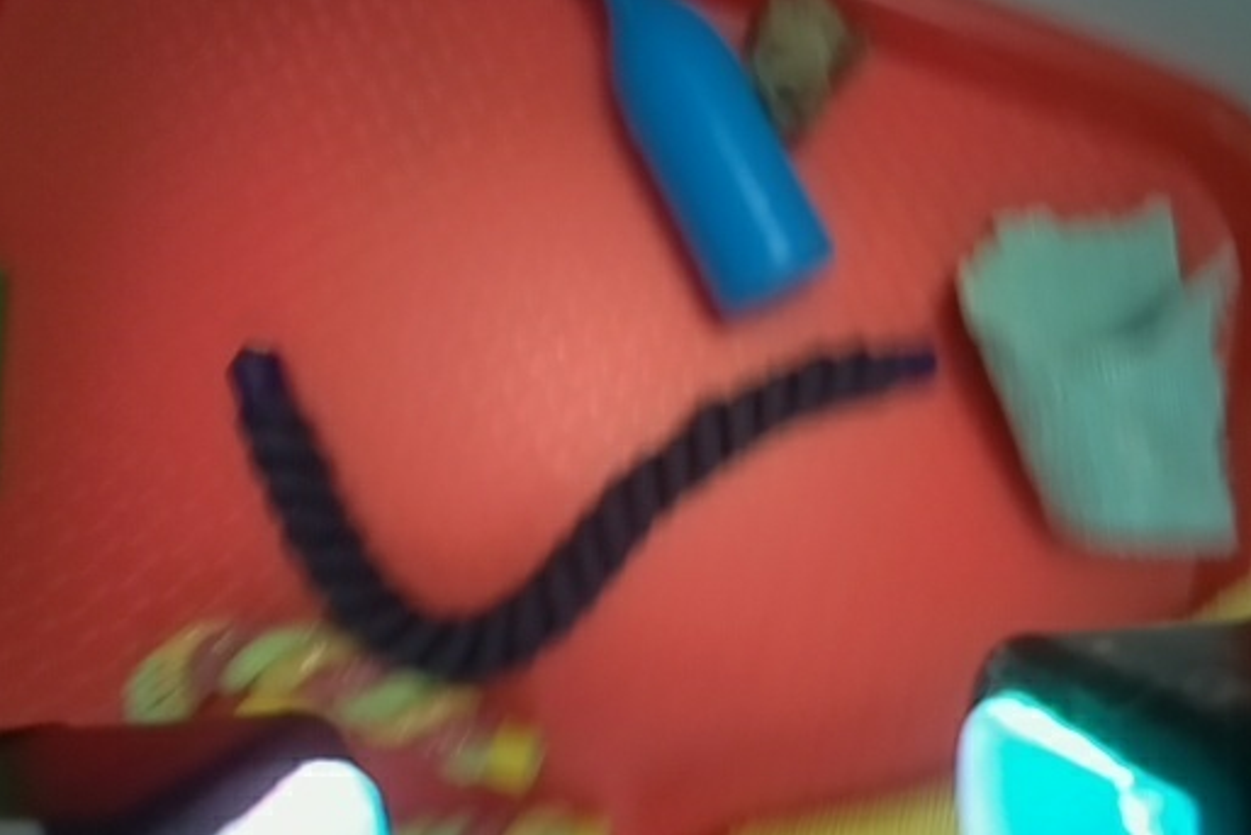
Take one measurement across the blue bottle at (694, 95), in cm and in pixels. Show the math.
Physical size ≈ 3.2 cm
Endpoints: (629, 128), (745, 71)
Size in the image = √((745 − 629)² + (128 − 71)²) = 129 px
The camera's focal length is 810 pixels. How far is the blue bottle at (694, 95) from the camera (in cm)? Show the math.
Distance = focal length × physical size / size in the image = 810 × 3.2 / 129 = 20.1 cm
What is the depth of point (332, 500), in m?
0.196
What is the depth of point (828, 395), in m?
0.212
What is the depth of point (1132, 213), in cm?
23.4
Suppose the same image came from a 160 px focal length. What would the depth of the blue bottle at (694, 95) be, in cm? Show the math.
Distance = focal length × physical size / size in the image = 160 × 3.2 / 129 = 4.0 cm
